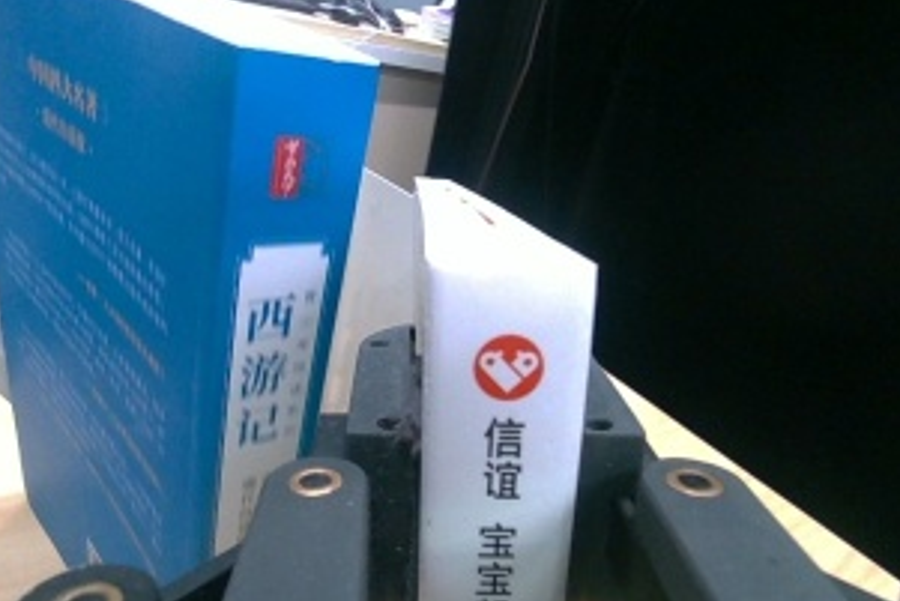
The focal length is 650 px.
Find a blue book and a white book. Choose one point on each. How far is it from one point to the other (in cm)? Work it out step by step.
Blue book: pixel (168, 112), depth ≈ 11.9 cm
White book: pixel (509, 282), depth ≈ 6.8 cm
Gap across the image ≈ 6.5 cm
Depth gap = 11.9 - 6.8 = 5.1 cm
Total distance = √(gap across the image² + depth gap²) = √(6.5² + 5.1²) = 8.3 cm
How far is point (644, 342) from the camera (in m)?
1.41
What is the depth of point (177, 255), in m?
0.13
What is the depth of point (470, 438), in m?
0.07
